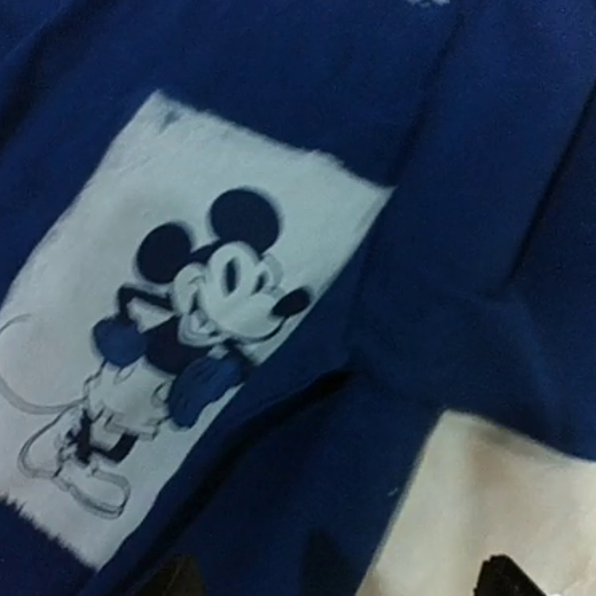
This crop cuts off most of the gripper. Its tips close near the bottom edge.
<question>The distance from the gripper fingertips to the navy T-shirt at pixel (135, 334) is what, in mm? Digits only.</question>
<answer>134</answer>
